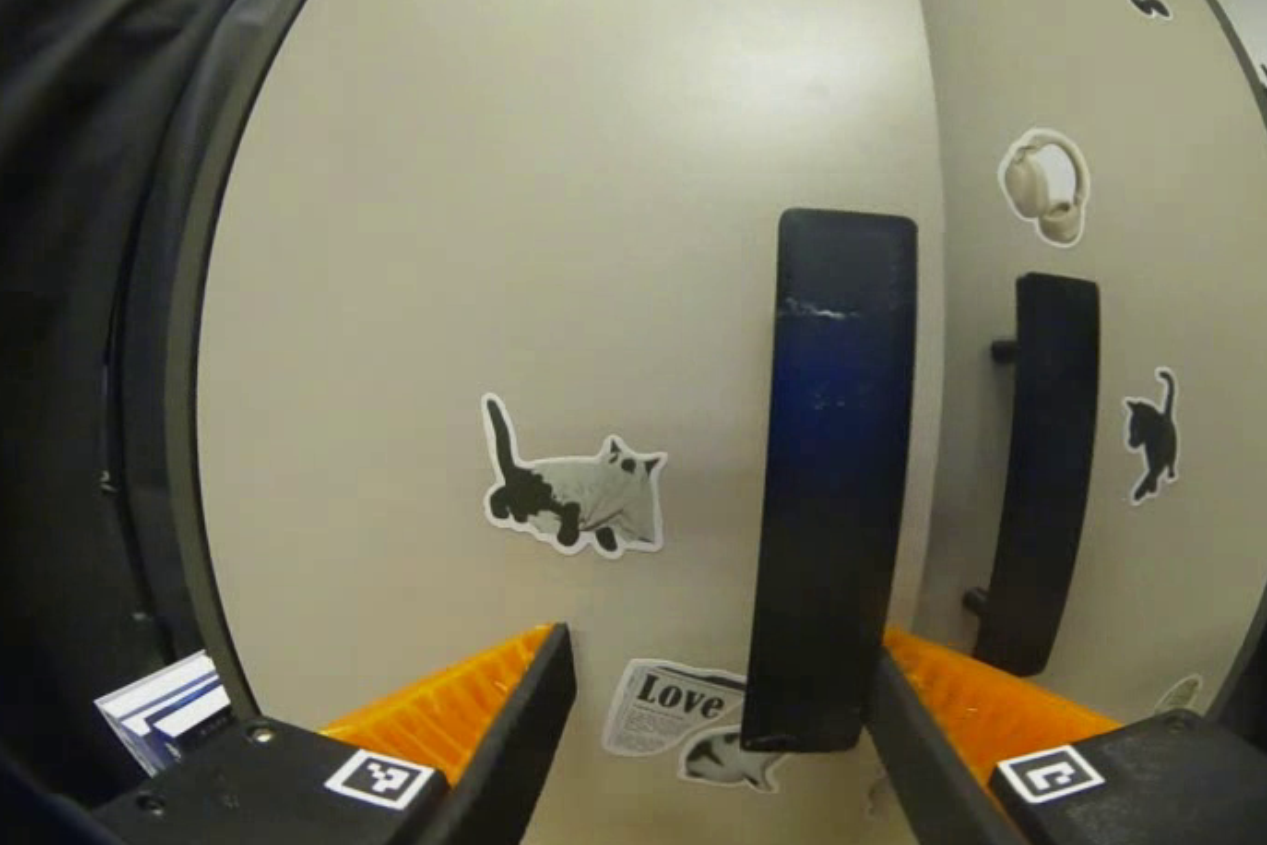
Does a 5.5 cm opening suffice to grasp the matt black handle near (847,251) across its width? True or false? Answer: True.
Find the depth of the matt black handle near (847,251). Answer: 11.5 cm.
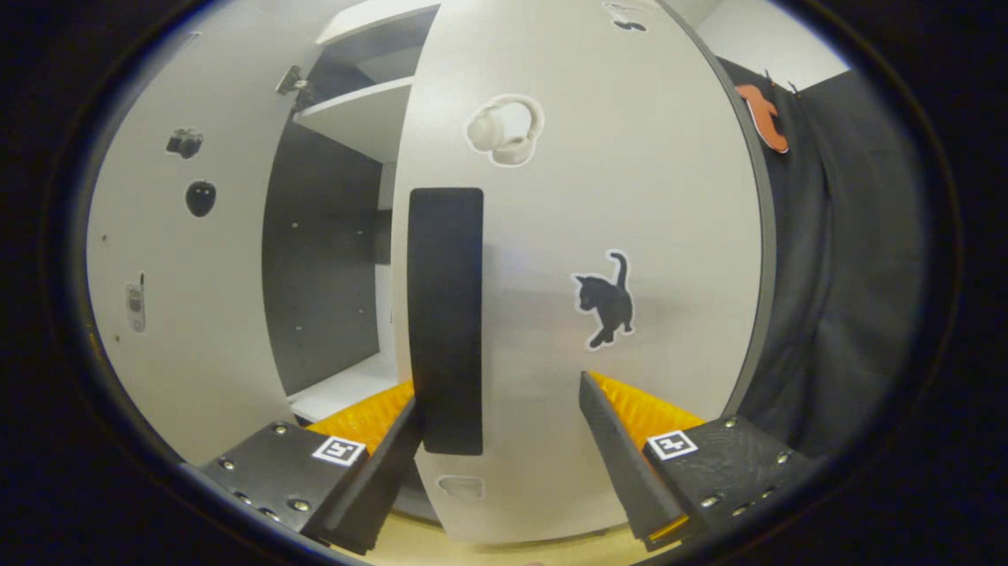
Find the depth of the matt black handle near (444,209). Answer: 11.9 cm.
